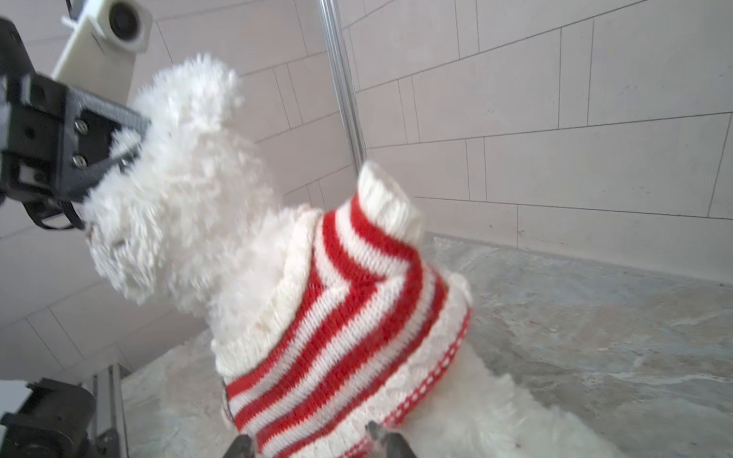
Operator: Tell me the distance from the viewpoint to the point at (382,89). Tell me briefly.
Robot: The point at (382,89) sits about 32.1 inches away.
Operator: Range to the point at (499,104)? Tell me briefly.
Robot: I'd estimate 25.4 inches.
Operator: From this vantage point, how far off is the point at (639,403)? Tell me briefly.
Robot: Depth: 14.3 inches.
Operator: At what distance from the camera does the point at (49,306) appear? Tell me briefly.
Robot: It's about 20.2 inches away.
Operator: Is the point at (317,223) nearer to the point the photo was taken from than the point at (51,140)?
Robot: Yes.
